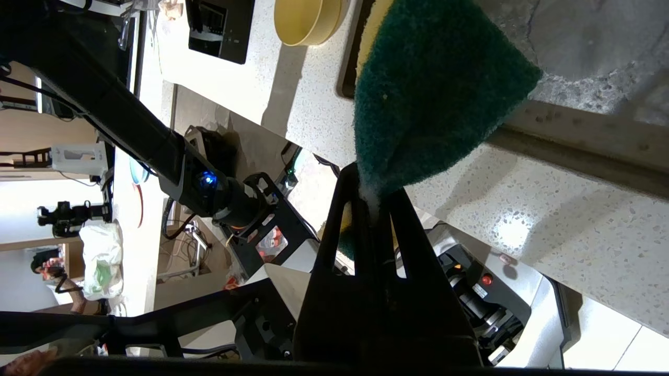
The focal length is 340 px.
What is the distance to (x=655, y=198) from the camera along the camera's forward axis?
10.45 inches

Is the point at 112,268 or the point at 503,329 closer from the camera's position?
the point at 503,329

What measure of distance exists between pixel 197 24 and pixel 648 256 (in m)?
0.995

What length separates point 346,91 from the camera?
1.745ft

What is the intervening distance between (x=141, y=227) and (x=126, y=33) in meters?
0.725

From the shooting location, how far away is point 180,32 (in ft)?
3.238

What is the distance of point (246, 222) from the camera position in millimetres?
661

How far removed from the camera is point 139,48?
1144mm

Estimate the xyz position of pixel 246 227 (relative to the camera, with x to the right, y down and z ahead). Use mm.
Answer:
(-179, 75, 670)

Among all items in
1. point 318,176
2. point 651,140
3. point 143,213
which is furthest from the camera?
point 318,176

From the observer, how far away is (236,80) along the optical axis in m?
0.771

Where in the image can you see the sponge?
(434, 83)

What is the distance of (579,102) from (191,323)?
0.549m

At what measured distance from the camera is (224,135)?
247.8 cm

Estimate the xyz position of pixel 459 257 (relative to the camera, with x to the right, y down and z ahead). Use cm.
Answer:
(38.2, 20.8, 104.4)

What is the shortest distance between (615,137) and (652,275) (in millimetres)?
243

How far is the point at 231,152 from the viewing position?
2.403m

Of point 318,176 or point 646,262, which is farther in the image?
point 318,176
